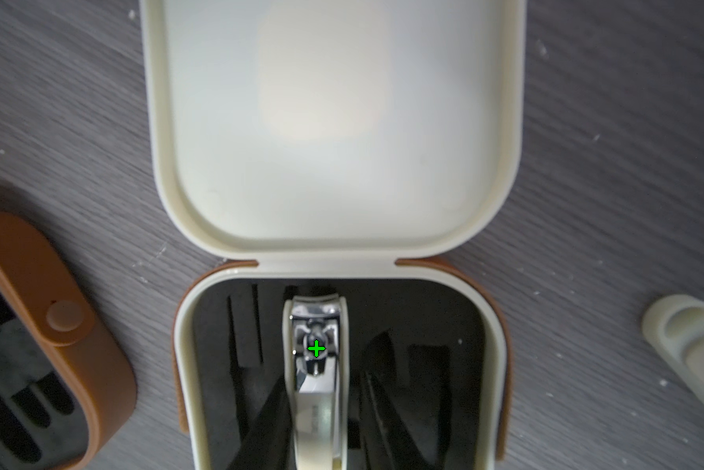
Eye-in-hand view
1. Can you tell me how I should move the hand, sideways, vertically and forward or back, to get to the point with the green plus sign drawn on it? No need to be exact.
To touch the point with the green plus sign drawn on it, the robot must shift its gripper 7 mm to the left, 22 mm up and 5 mm back.
